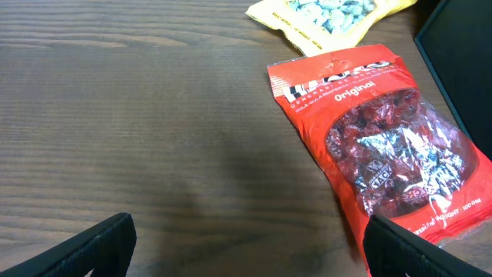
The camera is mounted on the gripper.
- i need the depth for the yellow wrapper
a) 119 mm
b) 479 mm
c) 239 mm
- c)
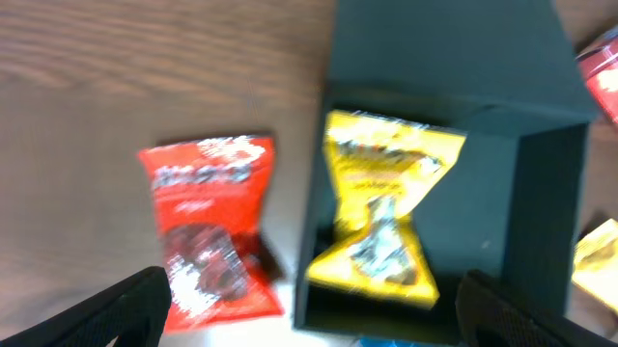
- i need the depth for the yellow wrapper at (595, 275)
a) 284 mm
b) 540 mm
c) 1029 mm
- a)
